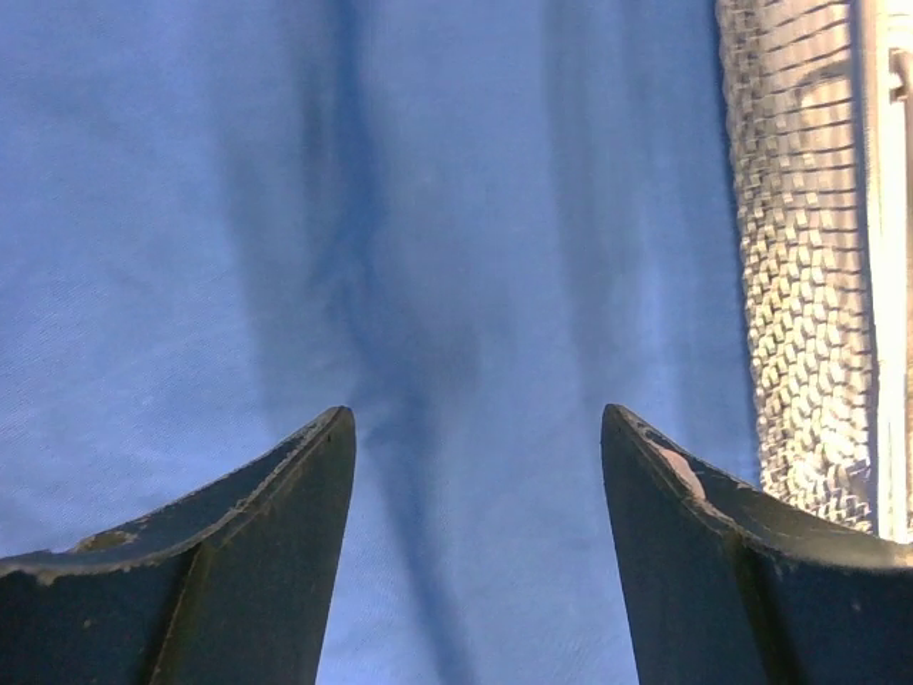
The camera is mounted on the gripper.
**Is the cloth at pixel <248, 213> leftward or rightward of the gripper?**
left

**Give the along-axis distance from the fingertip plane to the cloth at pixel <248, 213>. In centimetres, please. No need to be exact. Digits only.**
6

